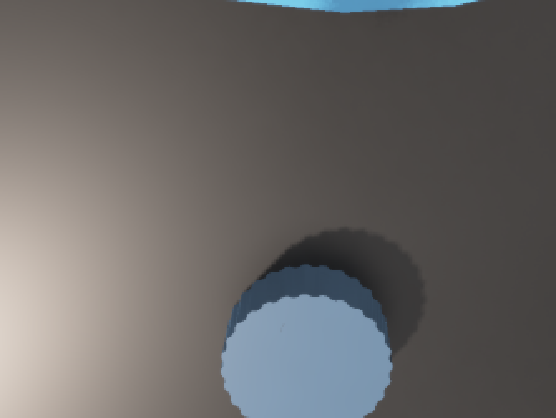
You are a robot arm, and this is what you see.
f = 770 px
Give the depth of pixel (x=278, y=92) relative to the camera. Round it. Reply in plain English. The depth is 17 cm.
How far into the scene is pixel (x=352, y=256), counting from the camera? Round it. Reply in plain English. I'd say 19 cm.
is the camera less than 37 cm away from pixel (x=538, y=352)
Write 1 for yes and 0 for no. 1
Is the cap at (x=306, y=352) at less than 8 cm from the camera? Write 1 for yes and 0 for no. 0
Distance of pixel (x=97, y=136) from the lens? Round it. Reply in plain English. 18 cm.
